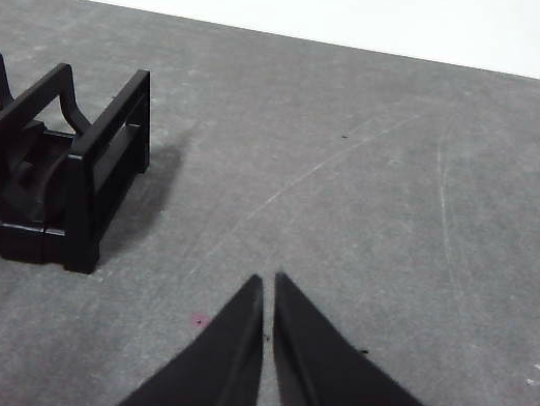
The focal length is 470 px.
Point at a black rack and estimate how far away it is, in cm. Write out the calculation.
Position in the image: (21, 190)
Opposite edges: (21, 260), (44, 77)
Apparent span = sqrt((44 - 21)^2 + (260 - 77)^2) = 184 px
True span: about 11.1 cm
Depth = focal length * true span / apparent span = 470 * 11.1 / 184 = 28.4 cm
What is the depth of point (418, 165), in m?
0.434
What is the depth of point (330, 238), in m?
0.327
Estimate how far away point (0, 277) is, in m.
0.257
